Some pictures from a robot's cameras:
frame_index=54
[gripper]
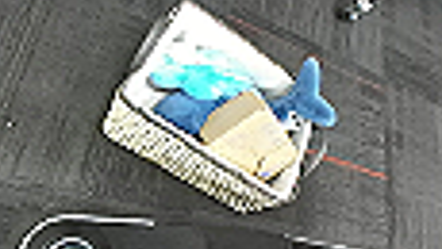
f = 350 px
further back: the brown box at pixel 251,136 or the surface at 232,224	The surface at 232,224
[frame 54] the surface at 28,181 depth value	63.9 centimetres
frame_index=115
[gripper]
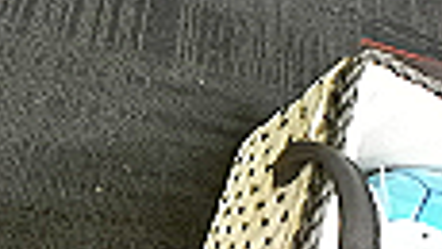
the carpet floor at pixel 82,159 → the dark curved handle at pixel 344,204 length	24.2 centimetres
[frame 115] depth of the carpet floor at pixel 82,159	29.7 centimetres
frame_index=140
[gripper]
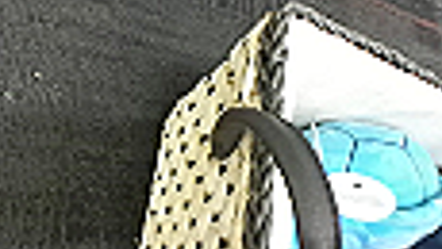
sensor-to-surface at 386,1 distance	58.0 centimetres
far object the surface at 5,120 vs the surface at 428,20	The surface at 428,20
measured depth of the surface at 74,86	31.4 centimetres
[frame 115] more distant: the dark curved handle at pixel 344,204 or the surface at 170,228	The surface at 170,228
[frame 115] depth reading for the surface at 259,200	23.1 centimetres
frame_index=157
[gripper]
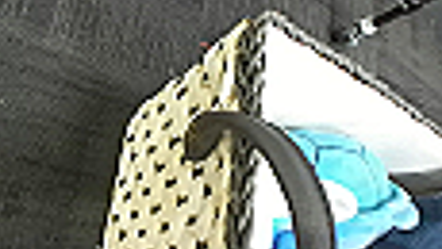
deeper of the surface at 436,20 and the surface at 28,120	The surface at 436,20
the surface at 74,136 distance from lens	49.4 centimetres
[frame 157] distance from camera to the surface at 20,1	49.8 centimetres
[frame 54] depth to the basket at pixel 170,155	68.1 centimetres
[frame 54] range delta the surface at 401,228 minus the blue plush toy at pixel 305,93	29.2 centimetres
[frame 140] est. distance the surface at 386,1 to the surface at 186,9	37.1 centimetres
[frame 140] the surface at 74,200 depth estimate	28.8 centimetres
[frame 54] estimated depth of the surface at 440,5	160.1 centimetres
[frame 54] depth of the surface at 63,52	75.3 centimetres
